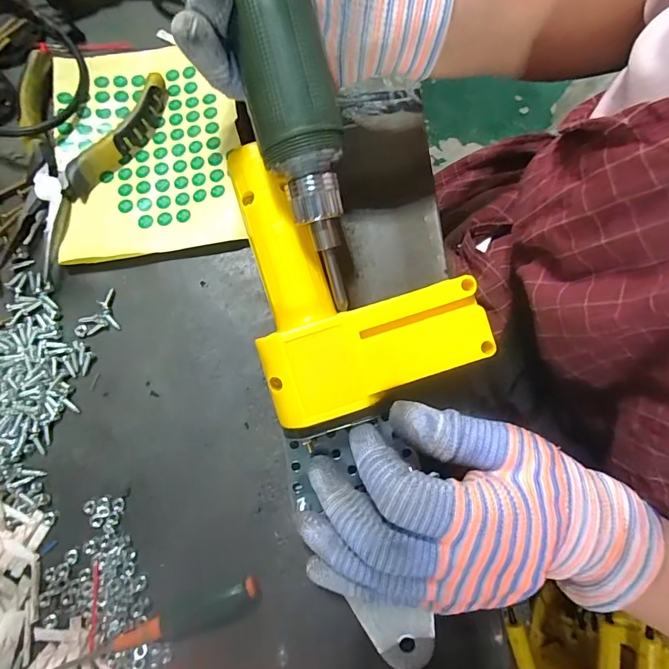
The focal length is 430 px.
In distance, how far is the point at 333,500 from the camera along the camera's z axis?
199mm

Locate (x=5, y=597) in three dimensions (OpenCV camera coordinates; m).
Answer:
(-0.180, 0.143, 0.233)

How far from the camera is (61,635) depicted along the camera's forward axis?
231 mm

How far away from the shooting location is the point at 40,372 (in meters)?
0.250

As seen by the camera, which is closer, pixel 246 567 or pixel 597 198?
pixel 597 198

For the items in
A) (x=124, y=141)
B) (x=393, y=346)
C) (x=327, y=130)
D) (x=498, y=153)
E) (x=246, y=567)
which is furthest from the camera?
(x=498, y=153)

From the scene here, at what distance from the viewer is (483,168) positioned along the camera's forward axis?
39.0 centimetres

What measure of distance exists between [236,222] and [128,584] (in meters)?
0.215

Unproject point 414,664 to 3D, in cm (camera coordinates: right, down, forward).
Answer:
(4.1, 17.2, 23.0)

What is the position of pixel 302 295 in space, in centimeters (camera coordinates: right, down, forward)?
(-1.7, -2.0, 21.6)

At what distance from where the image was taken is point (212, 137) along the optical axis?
0.903ft

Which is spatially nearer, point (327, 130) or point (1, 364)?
point (327, 130)

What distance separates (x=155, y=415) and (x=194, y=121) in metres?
0.193

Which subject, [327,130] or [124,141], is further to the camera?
[124,141]

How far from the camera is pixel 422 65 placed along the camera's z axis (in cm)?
20.6

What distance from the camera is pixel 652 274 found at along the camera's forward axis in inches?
7.19

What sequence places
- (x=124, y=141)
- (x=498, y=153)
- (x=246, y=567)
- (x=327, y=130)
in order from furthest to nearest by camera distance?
(x=498, y=153) → (x=124, y=141) → (x=246, y=567) → (x=327, y=130)

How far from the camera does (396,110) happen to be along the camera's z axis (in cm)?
28.9

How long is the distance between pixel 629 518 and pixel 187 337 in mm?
248

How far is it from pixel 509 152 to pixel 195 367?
32.1cm

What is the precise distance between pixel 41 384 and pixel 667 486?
13.26 inches

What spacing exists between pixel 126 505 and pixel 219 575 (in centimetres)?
6.6

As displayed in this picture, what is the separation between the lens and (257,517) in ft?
0.812
